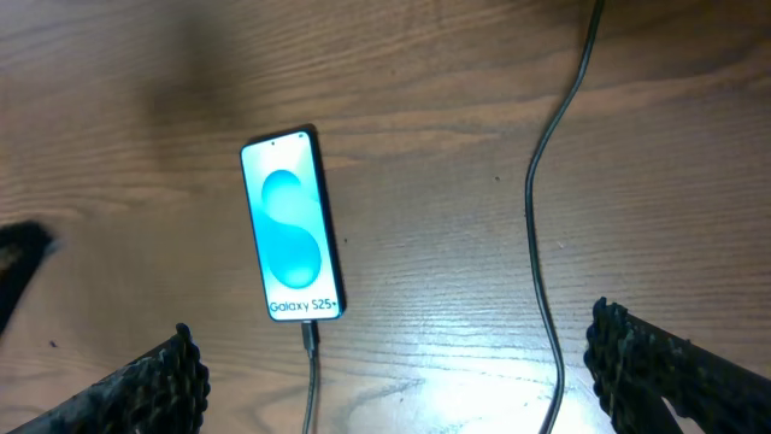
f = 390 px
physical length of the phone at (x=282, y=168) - 16 cm.
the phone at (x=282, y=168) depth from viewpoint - 33 cm.
